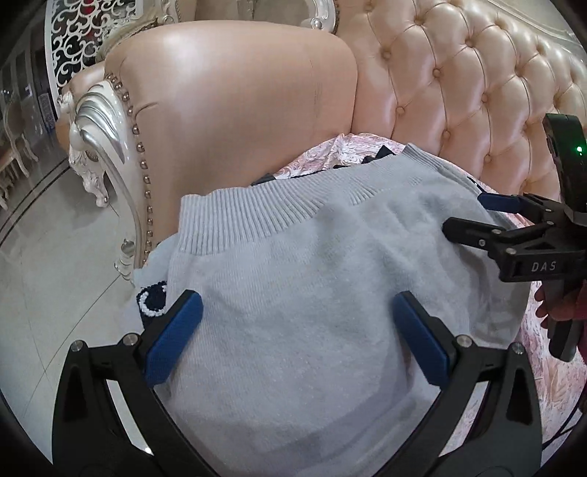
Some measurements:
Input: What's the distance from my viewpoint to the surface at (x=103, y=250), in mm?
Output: 660
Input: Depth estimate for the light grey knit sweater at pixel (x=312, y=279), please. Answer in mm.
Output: 114
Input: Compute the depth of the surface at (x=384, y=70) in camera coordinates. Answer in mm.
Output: 397
